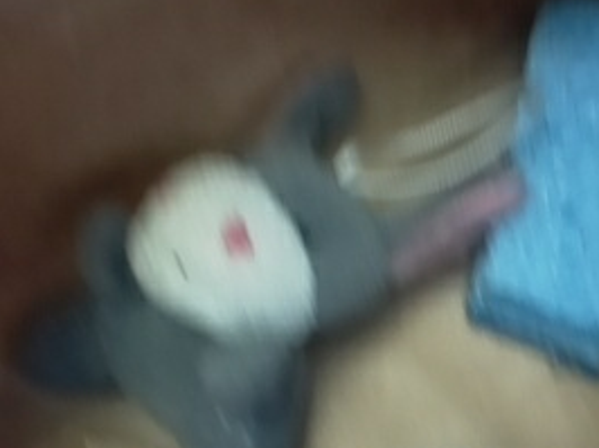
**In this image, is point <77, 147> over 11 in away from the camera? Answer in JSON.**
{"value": false}

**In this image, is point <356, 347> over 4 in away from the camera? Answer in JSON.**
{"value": true}

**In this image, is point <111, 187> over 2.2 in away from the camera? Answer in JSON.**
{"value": true}

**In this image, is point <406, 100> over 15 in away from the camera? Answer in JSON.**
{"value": false}

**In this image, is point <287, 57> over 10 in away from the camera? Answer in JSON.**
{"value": false}

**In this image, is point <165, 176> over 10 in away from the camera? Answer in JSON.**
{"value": false}

